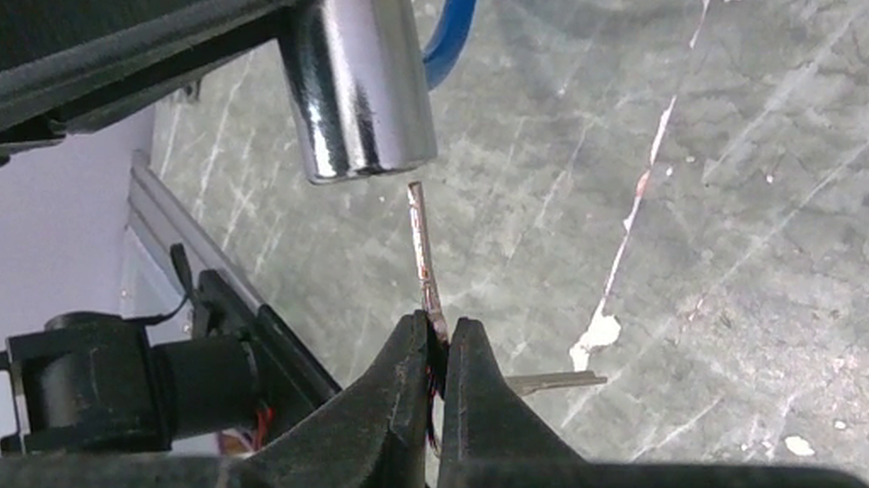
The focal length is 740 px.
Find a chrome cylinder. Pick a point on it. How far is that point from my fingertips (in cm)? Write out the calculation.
Where the fingertips would meet: at (443, 334), depth ≈ 14.9 cm
Chrome cylinder: at (351, 39), depth ≈ 12.2 cm
Ahead = object depth - fingertip depth = 12.2 - 14.9 = -2.7 cm
Right of the fingertips ≈ -1.4 cm
Down from the fingertips ≈ -5.2 cm
Total distance = √(ahead² + right² + down²) = √((-2.7)² + (-1.4)² + (-5.2)²) = 6.0 cm
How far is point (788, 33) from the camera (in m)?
0.221
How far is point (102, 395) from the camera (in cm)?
39.9
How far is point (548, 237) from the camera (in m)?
0.298
